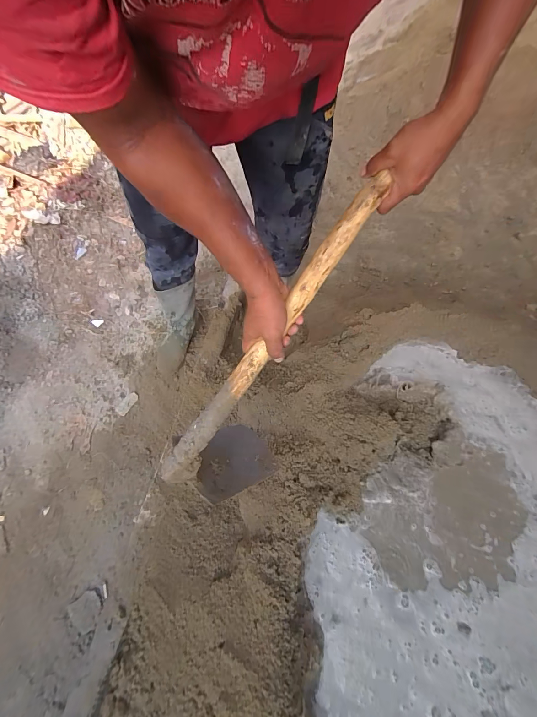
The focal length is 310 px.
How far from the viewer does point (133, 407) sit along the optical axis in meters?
1.090

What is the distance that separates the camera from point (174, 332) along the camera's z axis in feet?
3.505

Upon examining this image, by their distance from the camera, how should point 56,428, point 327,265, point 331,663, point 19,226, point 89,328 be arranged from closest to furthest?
point 327,265 < point 331,663 < point 56,428 < point 89,328 < point 19,226

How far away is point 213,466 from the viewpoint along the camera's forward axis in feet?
2.094

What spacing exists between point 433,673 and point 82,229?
1817 millimetres

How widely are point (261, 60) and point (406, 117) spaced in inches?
62.29

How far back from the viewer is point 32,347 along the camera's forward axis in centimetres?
115.5

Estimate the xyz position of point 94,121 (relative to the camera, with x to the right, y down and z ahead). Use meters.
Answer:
(-0.175, -0.238, 0.311)

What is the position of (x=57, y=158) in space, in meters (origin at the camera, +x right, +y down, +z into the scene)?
(-1.002, -0.949, 1.471)

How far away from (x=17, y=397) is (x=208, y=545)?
856mm

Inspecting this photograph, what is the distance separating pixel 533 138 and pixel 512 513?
1.624 metres

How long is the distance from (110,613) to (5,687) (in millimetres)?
392

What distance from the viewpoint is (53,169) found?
1429mm

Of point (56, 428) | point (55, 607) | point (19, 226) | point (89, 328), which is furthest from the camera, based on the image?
point (19, 226)

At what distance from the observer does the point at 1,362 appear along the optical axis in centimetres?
110.7

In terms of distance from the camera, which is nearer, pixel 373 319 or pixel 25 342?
pixel 373 319

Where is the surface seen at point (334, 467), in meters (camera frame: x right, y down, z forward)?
(0.164, 0.271, 0.771)

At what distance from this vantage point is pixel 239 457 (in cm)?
69.3

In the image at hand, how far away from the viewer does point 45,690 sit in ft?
2.738

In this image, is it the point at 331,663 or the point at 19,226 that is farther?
the point at 19,226

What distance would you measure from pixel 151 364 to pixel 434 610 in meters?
1.069

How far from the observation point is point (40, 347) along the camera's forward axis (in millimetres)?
1159

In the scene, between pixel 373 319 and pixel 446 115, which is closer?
pixel 446 115
